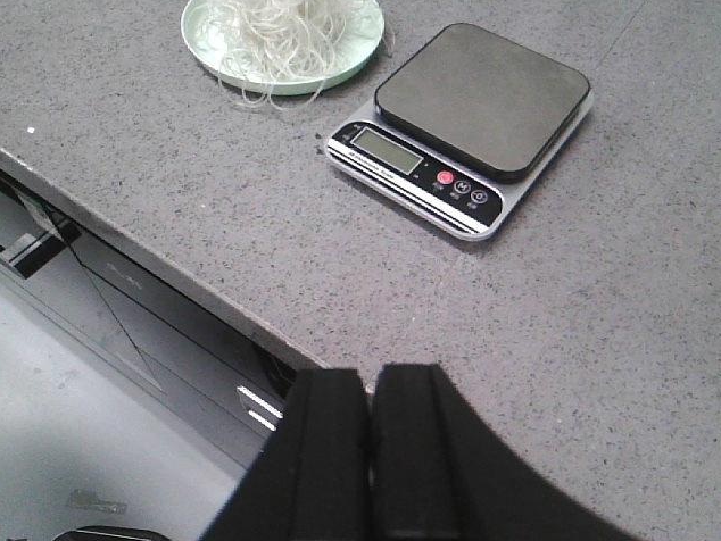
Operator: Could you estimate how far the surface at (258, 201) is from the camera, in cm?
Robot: 41.7 centimetres
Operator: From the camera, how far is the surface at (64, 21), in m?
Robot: 0.525 metres
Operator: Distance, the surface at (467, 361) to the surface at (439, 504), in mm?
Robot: 288 millimetres
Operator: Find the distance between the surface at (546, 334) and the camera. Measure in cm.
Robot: 36.9 centimetres
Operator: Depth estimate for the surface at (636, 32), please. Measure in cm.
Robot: 56.2 centimetres
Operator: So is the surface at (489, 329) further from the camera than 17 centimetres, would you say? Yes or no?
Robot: Yes
